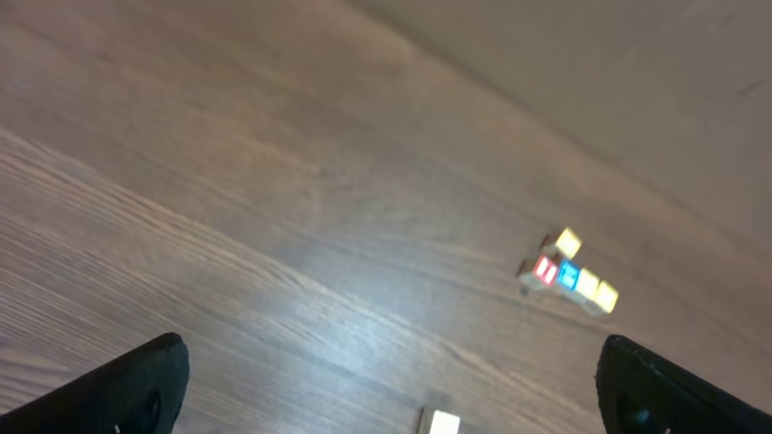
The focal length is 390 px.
Is the red-and-white cube at (537, 275) too wide relative to a 3 inches gripper opening?
Answer:
no
the spot where the blue block at (569, 270) is: what camera-relative move (left/right, up/down, forward/back) gets the red-and-white cube at (537, 275) there? Answer in inches. Count right and down and forward as positive.
Answer:
1.9, -0.1, 0.6
